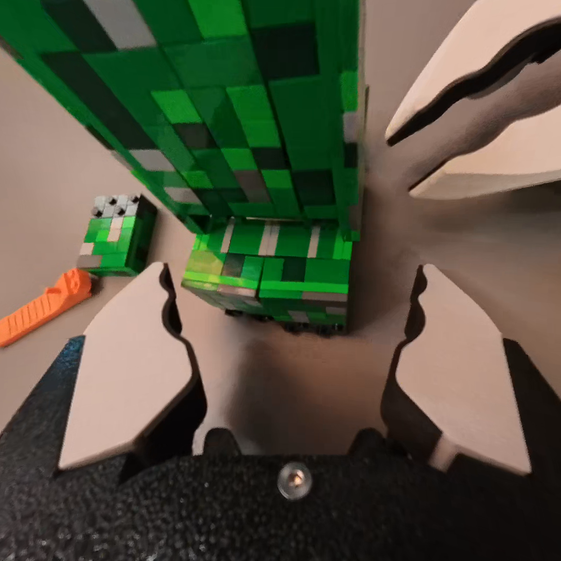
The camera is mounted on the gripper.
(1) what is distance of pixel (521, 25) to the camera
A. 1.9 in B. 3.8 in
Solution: B. 3.8 in
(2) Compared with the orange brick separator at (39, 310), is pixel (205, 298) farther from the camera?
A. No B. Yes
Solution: A. No
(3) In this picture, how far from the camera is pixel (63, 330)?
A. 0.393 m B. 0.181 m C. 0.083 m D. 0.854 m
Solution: B. 0.181 m
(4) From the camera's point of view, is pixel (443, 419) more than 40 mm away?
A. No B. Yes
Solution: B. Yes
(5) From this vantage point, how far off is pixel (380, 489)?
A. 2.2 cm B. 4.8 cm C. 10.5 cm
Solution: B. 4.8 cm
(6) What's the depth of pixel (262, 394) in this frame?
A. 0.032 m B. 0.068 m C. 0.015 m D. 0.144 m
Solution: D. 0.144 m
